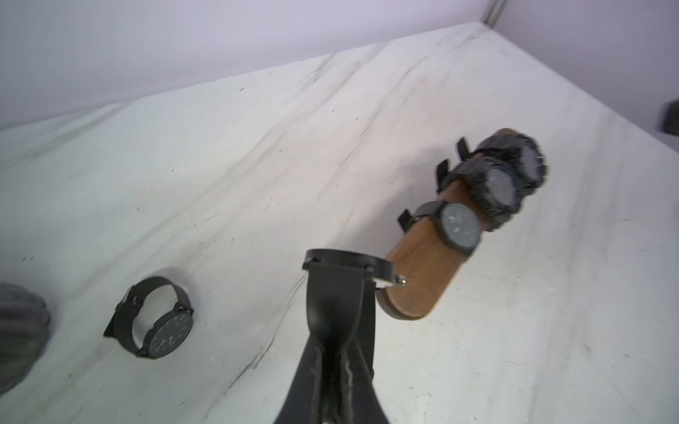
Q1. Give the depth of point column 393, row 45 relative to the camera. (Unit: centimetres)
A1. About 54 centimetres from the camera.

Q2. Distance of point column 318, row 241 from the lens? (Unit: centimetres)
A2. It's 29 centimetres away.

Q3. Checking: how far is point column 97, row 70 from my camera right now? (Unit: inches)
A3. 15 inches.

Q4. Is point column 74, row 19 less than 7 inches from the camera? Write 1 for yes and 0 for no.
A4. 0

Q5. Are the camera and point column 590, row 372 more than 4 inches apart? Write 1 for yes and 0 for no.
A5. 1

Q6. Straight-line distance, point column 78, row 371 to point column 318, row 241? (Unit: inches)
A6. Estimated: 10 inches.

